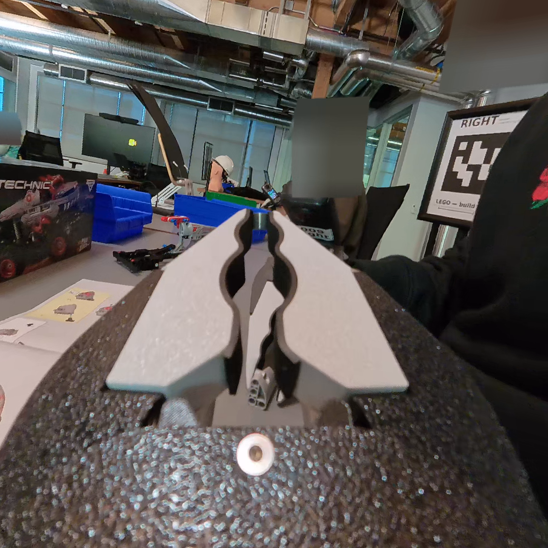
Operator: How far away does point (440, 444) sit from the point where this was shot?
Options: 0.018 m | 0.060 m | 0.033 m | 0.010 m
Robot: 0.060 m
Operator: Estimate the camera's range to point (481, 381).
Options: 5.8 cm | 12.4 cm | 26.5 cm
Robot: 26.5 cm
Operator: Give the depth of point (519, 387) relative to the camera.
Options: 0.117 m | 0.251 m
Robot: 0.251 m
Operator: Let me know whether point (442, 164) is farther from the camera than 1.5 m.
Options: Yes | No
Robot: No
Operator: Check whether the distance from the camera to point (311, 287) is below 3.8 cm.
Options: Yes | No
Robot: No
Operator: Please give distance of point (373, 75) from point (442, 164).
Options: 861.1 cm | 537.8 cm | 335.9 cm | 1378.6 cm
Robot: 335.9 cm
